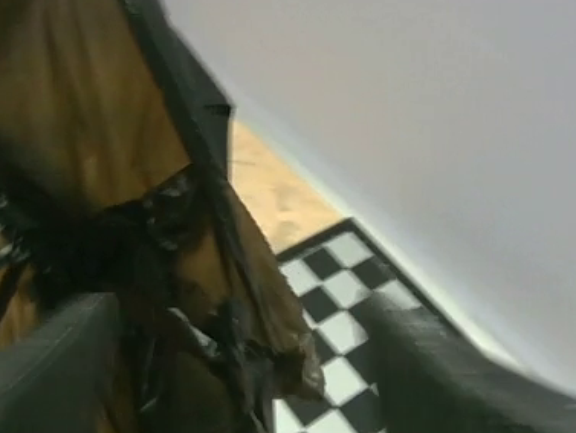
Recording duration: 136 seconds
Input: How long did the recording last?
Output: 136 seconds
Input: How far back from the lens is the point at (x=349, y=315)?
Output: 58.4 centimeters
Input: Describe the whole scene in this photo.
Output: A crumpled sheet or bag of dark, see-through plastic fills the left side of the view. Behind it are a light wood-coloured surface and a black and white checkered pattern with a dark border. A plain pale grey area fills the upper right, and blurry dark shapes appear at the lower left and lower right.
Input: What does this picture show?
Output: It shows crumpled dark translucent plastic in front of a wood-coloured surface and a black and white checkered pattern, next to a plain pale grey area.
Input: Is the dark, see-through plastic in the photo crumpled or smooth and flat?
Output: Crumpled
